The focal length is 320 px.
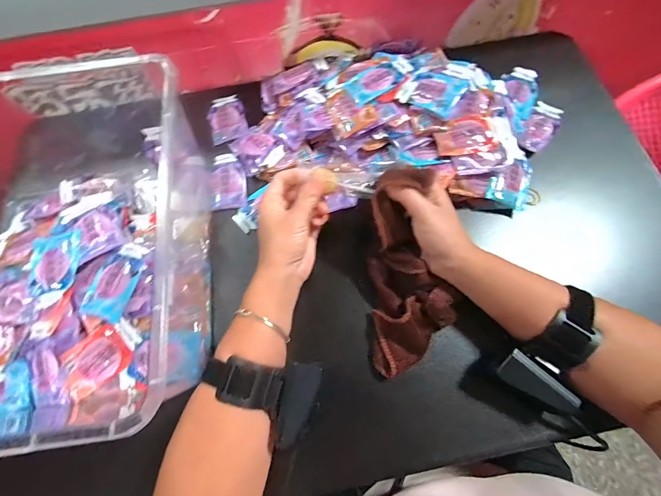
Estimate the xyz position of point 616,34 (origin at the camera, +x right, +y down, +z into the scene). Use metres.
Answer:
(0.914, -0.684, 1.025)

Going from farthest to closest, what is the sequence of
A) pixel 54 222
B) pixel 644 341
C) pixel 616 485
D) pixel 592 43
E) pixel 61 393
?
pixel 592 43 > pixel 616 485 > pixel 54 222 > pixel 61 393 > pixel 644 341

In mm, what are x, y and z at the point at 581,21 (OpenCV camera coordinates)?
(863, -778, 1102)

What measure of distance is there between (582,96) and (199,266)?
549 mm

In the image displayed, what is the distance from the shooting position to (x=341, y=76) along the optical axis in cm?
42.0

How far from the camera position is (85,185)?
379 mm

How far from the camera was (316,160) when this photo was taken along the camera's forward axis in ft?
1.327

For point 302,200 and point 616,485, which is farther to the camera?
point 616,485

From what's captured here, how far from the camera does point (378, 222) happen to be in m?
0.307

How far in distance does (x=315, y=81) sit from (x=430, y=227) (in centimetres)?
26.8

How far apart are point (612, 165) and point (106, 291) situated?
61.4 centimetres

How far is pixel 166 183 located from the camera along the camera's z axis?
38.0 cm

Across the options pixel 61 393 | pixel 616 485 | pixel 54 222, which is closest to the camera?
pixel 61 393

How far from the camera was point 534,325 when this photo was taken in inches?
11.23

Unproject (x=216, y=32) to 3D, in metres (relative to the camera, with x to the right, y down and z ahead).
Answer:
(-0.144, -0.271, 0.403)

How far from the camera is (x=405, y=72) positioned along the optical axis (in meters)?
0.378

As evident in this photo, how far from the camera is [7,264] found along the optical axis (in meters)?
0.356

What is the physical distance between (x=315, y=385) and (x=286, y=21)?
16.26 inches

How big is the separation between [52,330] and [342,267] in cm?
29.4

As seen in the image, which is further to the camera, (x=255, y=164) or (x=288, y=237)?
(x=255, y=164)

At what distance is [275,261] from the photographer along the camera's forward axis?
30.2 centimetres

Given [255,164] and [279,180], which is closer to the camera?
[279,180]

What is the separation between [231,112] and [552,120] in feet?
1.373
